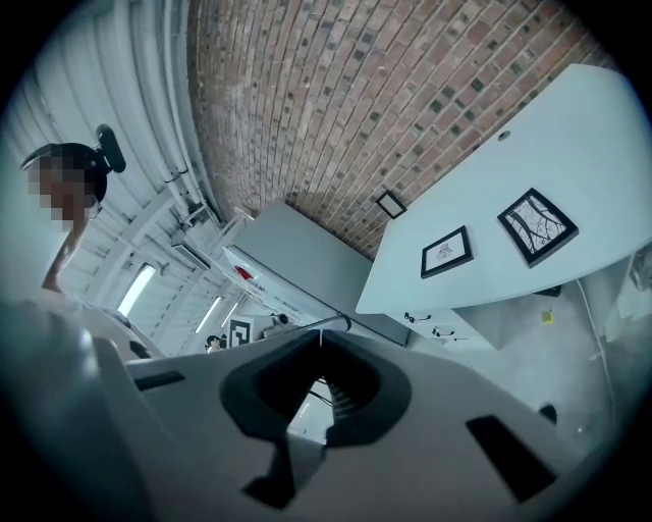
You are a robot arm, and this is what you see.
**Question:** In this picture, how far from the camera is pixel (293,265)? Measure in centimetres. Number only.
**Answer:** 99.3

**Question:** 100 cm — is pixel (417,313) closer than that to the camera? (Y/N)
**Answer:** Y

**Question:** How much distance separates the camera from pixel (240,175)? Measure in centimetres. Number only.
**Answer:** 120.4

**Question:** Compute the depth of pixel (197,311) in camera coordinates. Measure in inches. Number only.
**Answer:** 140.7

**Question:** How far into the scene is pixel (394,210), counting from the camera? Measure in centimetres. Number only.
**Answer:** 80.1

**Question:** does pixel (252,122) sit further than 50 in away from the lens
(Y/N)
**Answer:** N

